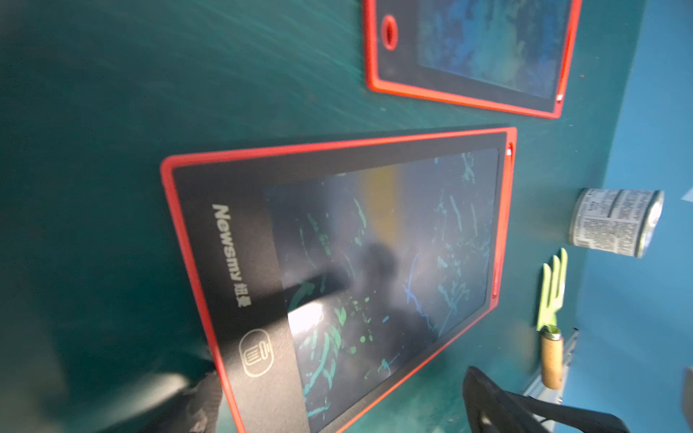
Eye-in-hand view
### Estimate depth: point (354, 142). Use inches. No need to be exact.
approximately 4 in

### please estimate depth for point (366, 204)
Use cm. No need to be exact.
approximately 12 cm

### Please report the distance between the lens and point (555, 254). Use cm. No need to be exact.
approximately 30 cm

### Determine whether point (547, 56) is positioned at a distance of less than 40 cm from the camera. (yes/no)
yes

